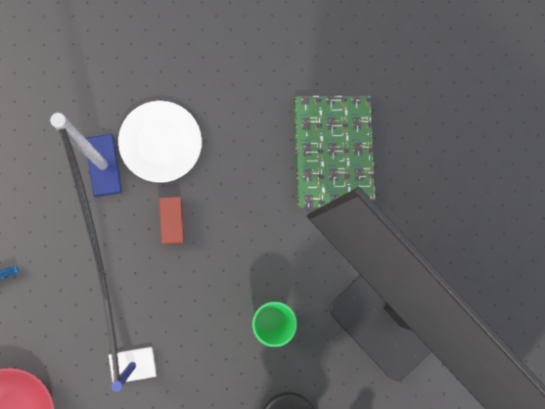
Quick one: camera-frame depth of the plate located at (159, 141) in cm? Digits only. 117.7
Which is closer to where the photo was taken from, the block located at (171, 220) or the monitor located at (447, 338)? monitor
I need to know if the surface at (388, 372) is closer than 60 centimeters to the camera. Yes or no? no
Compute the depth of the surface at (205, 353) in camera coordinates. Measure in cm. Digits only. 114.1
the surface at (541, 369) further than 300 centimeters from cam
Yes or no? no
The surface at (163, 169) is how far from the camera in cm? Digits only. 116.6
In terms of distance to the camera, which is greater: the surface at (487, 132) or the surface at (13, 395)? surface at (487, 132)
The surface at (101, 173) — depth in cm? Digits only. 114.3
